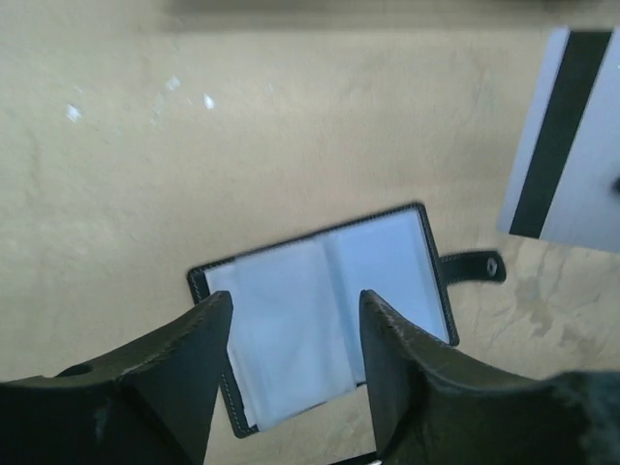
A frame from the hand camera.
Please estimate how far the card holder at (x=329, y=281) lies from the table at (x=194, y=116).
=> About 0.127 m.
Along the optical axis, what's the offset from the card holder at (x=329, y=281) to the spot at pixel (x=513, y=100)?
=> I'd say 0.047 m.
Distance of the table at (x=194, y=116) from the lens?
=> It's roughly 0.218 m from the lens.
Would you say the spot at pixel (x=223, y=273) is behind the spot at pixel (x=203, y=414), depth-wise, from the camera's view? Yes or no?
=> yes
How far does the spot at pixel (x=244, y=294) lie from the point of view of this shot?
=> I'd estimate 0.221 m.
Let me know the depth of the spot at pixel (x=456, y=357).
=> I'd estimate 0.080 m.
In this picture, how far from the camera is the spot at pixel (x=445, y=149)?
=> Close to 0.265 m.
